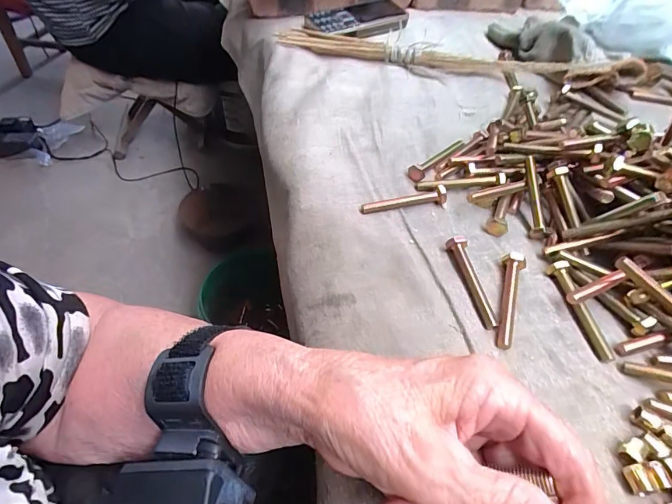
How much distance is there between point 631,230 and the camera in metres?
0.27

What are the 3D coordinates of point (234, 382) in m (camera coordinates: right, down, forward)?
(-0.046, 0.059, 0.177)

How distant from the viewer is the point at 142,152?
1.14 metres

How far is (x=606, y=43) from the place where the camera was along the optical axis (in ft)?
1.49

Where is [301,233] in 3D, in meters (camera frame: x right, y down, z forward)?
(-0.026, -0.013, 0.286)

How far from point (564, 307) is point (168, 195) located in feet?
3.16

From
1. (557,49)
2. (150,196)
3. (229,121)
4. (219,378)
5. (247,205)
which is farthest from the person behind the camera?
(229,121)

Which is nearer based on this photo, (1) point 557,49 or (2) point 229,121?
(1) point 557,49

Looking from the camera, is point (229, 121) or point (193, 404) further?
point (229, 121)

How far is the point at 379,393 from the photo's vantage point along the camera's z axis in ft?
0.48

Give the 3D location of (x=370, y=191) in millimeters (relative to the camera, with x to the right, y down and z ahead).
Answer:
(26, -48, 312)

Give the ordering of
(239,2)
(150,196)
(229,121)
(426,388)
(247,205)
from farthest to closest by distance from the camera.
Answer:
(229,121) > (150,196) > (247,205) > (239,2) > (426,388)

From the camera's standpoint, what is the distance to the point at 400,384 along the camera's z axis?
0.15 meters

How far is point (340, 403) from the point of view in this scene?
147 millimetres

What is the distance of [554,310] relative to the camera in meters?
0.26

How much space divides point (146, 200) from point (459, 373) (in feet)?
3.33

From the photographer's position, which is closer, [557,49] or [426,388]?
[426,388]

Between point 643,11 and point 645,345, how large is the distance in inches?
14.93

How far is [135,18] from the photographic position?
2.991 ft

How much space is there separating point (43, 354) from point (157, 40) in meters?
0.97

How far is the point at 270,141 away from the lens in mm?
368

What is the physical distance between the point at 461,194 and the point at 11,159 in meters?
1.27

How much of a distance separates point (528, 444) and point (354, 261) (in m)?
0.15
